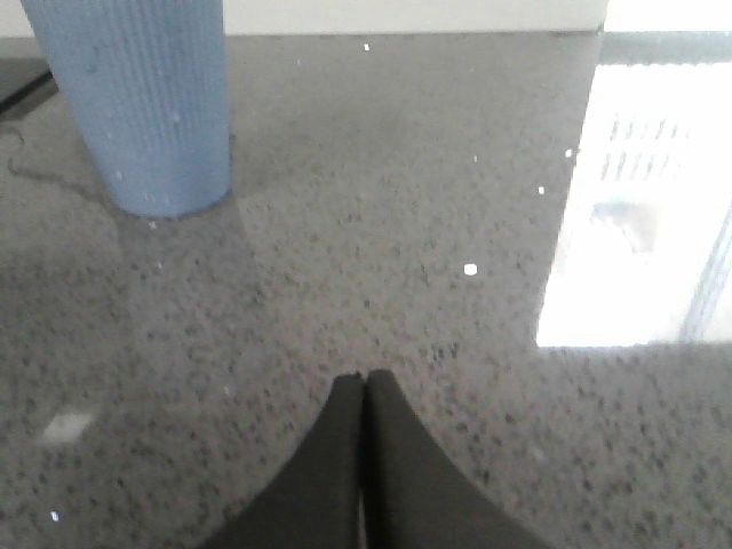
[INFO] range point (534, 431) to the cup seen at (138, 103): 19cm
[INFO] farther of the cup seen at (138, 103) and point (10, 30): point (10, 30)
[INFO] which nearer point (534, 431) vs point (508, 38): point (534, 431)
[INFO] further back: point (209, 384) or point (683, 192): point (683, 192)
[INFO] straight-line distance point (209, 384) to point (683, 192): 24cm
